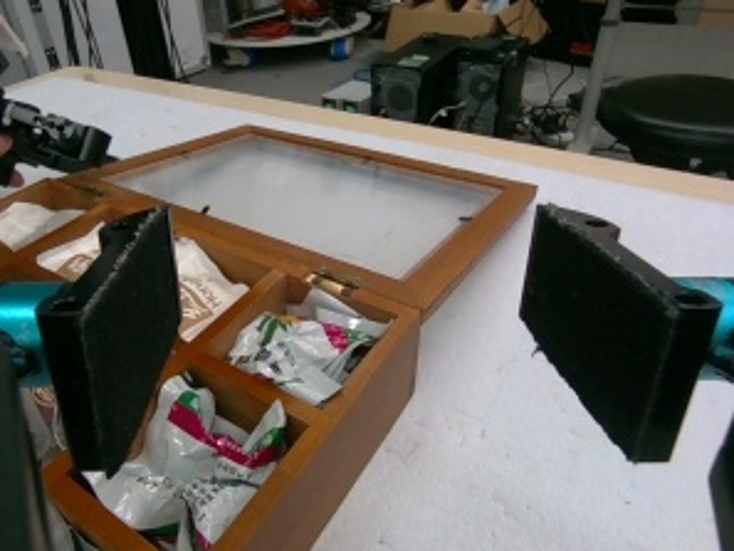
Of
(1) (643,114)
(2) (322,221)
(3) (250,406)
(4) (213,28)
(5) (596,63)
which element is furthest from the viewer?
(4) (213,28)

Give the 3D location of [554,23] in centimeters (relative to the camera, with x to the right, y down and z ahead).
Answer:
(87.0, -118.2, 260.3)

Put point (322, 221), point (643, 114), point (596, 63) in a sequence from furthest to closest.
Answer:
1. point (596, 63)
2. point (643, 114)
3. point (322, 221)

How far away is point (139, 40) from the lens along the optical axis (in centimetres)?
132.4

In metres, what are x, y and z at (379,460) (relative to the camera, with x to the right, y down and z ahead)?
(0.004, 0.077, 0.224)

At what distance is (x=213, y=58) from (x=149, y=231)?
3.000 meters

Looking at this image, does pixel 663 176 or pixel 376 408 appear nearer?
pixel 376 408

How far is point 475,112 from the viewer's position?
1.729m

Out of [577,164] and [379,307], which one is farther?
[577,164]

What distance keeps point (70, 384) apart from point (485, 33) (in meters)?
2.517

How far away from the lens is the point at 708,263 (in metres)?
0.334

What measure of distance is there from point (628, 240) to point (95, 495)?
0.326 metres

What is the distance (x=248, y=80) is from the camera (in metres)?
2.584

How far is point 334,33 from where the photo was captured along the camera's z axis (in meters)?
2.759

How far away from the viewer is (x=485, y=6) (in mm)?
2392

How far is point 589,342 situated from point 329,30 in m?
3.015

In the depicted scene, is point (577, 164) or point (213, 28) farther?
point (213, 28)

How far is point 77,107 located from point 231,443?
54.7 cm

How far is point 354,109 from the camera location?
1919 millimetres

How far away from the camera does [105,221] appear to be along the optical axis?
287 mm

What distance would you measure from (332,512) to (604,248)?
15.2cm

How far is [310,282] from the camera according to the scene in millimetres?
236

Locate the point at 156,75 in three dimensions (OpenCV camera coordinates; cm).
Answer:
(-56.7, -54.1, 138.9)
